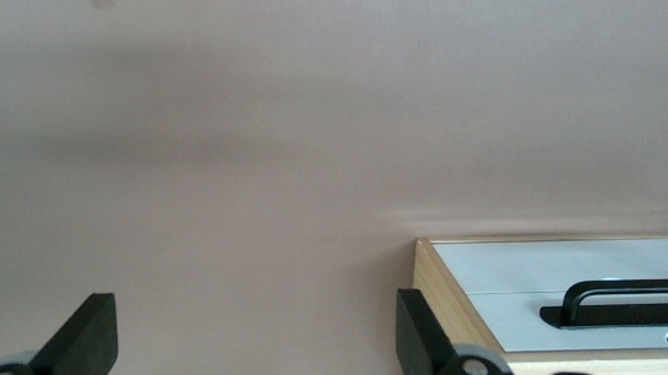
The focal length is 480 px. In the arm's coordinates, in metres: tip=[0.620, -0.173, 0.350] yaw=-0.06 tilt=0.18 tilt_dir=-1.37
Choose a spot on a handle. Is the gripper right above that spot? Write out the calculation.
Handle: at (628, 287)
Spot straight below the gripper: (262, 92)
Gap right in the image ≈ 0.310 m
Gap up in the image ≈ -0.148 m
Image right, in the arm's axes = (cos(yaw), sin(yaw)) = (cos(-0.06), sin(-0.06)) = (0.998, -0.060)
Image up, in the arm's axes = (-sin(yaw), cos(yaw)) = (0.060, 0.998)
Move = gap right × image right + gap up × image up = 0.310 × (0.998, -0.060) + (-0.148) × (0.060, 0.998) = (0.300, -0.166) m
New position = tip + move = (0.620, -0.173) + (0.300, -0.166) = (0.920, -0.339) m
Distance to move = √(0.300² + (-0.166)²) = 0.343 m
Lined up (within 0.02 m)? 0.343 ≥ 0.02, so no
